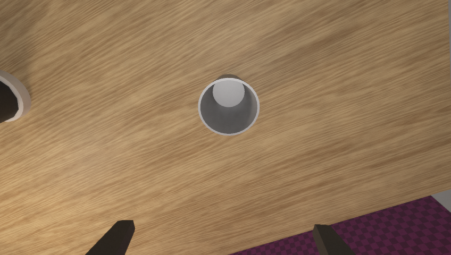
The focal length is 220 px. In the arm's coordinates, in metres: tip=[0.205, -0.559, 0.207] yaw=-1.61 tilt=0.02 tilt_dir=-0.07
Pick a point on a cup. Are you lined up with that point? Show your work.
Cup: at (228, 105)
Going straight down, the gripper lands at: (226, 79)
Offset right in the picture ≈ 0.006 m
Offset up in the picture ≈ -0.064 m
Picture right, in the arm's axes = (cos(yaw), sin(yaw)) = (cos(-1.61), sin(-1.61)) = (-0.039, -0.999)
Picture up, in the arm's axes = (-sin(yaw), cos(yaw)) = (0.999, -0.039)
Move = offset right × picture right + offset up × picture up = 0.006 × (-0.039, -0.999) + (-0.064) × (0.999, -0.039) = (-0.064, -0.003) m
New position = tip + move = (0.205, -0.559) + (-0.064, -0.003) = (0.141, -0.562) m
Distance to move = √((-0.064)² + (-0.003)²) = 0.064 m
Lined up (within 0.02 m)? 0.064 ≥ 0.02, so no
